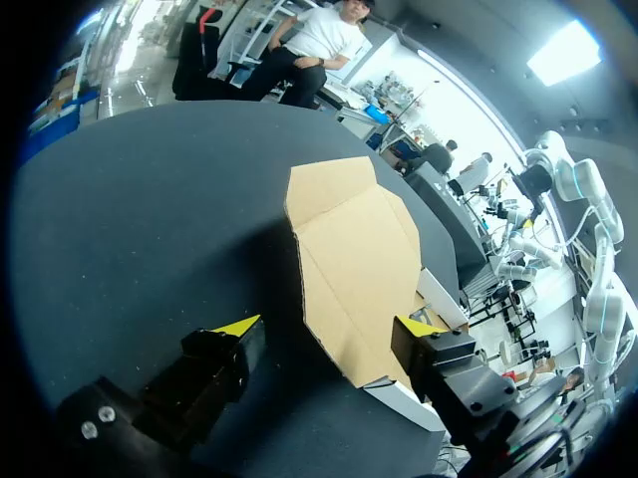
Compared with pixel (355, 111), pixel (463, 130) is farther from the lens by 1.97 metres.
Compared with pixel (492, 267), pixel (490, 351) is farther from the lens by 0.71 metres.
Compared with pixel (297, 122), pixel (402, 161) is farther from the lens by 3.14 metres.
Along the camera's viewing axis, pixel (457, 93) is 2.90 metres out.
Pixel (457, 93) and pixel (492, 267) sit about 3.88 metres from each other.
